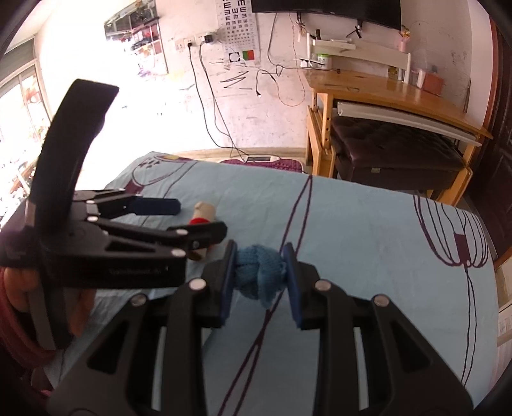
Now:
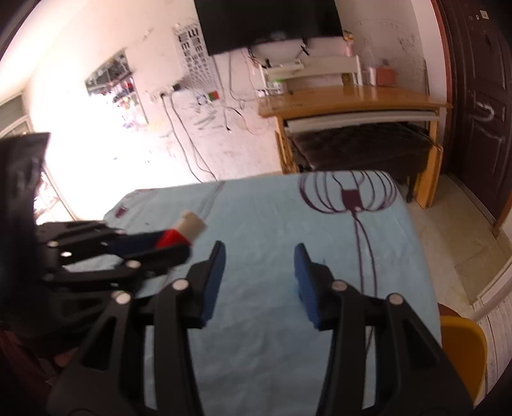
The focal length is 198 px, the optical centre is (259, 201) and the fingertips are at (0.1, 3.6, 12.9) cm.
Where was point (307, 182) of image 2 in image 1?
[424, 215]
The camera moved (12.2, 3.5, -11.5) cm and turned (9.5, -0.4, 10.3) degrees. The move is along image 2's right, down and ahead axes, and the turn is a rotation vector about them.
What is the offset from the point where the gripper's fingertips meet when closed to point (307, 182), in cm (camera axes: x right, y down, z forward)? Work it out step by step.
Same point in image 1: (424, 215)
Lens distortion: too large to triangulate
Estimated depth ≈ 27.9 cm
Right of the camera ≈ 7.0 cm
Down from the camera ≈ -2.8 cm
Offset = (right, down, depth) - fingertips = (7.0, -2.8, 27.9) - (0.1, 3.6, 12.9) = (6.9, -6.4, 15.0) cm
Between the fingers? no
